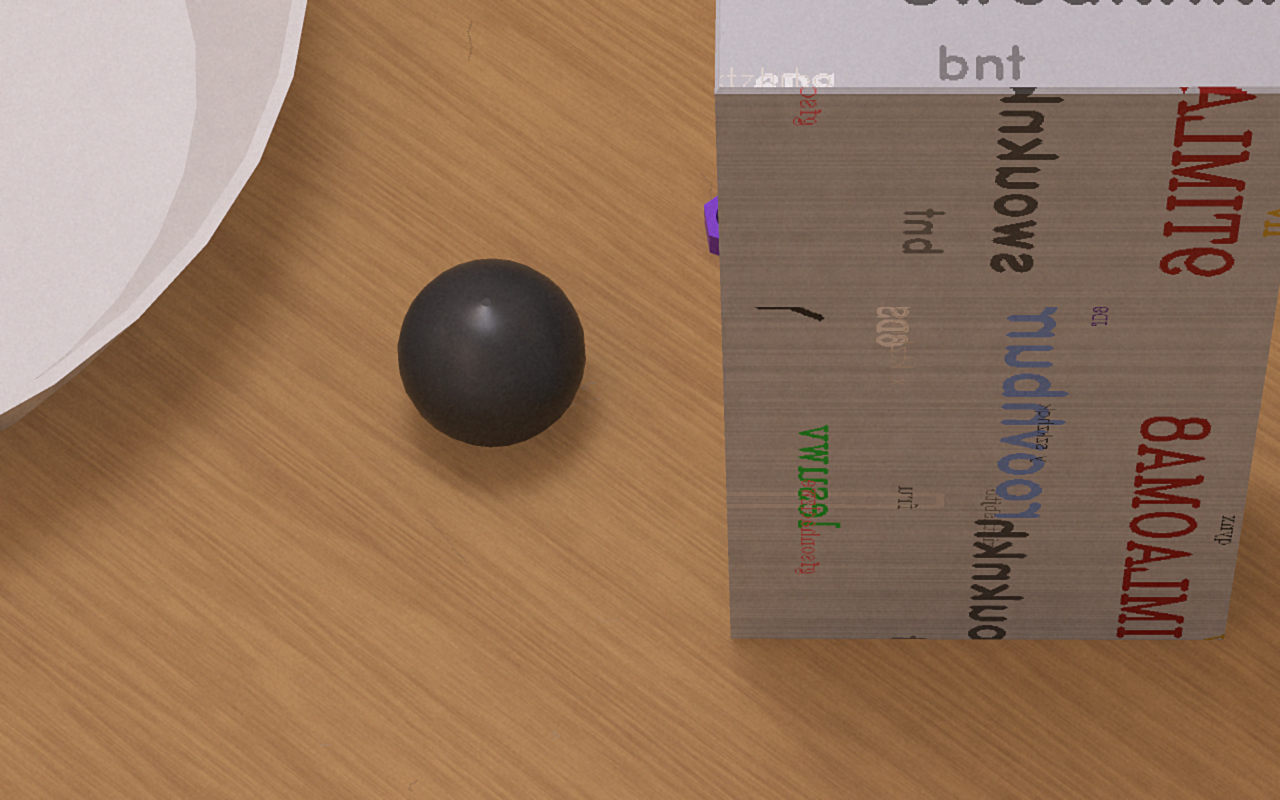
### How far does the spot at pixel (915, 462) lie from the point of view of this shot? Give it in centimeters. Number only.
86.0

### Is the spot at pixel (344, 259) less than 40 cm from the camera? Write 1 for yes and 0 for no.
0

### How far into the scene is the ball @ (491, 352), counting from the camera? Give it in centimeters. Number only.
91.5

### Estimate depth: the spot at pixel (1156, 25). Give it in centimeters. Number only.
76.6

